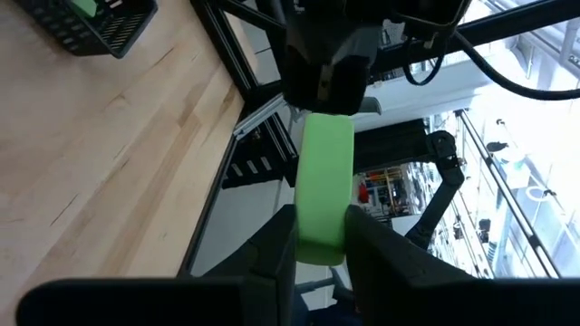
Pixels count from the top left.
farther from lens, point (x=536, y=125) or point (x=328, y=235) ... point (x=536, y=125)
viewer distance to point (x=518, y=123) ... 12.0 feet
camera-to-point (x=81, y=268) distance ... 0.8 feet
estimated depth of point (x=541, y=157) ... 11.2 feet
